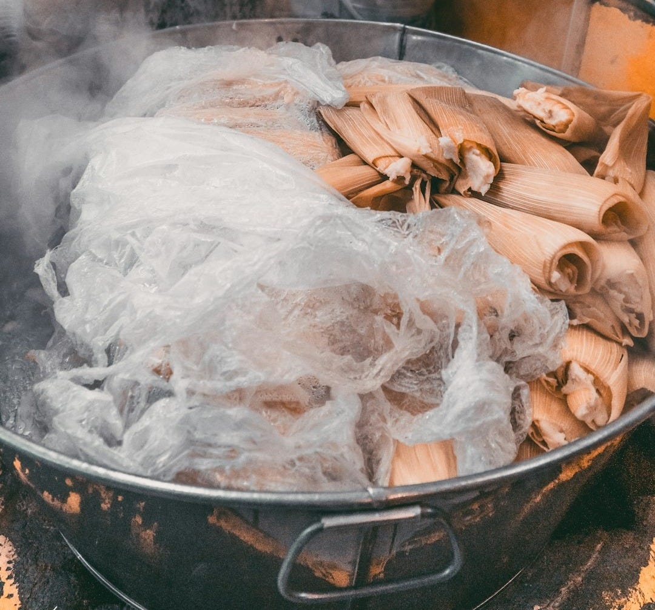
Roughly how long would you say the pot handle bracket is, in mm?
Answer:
111 mm
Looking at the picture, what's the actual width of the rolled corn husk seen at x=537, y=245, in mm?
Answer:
43 mm
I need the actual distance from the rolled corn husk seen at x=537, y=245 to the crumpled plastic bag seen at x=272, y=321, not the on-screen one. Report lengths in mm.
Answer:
215 mm
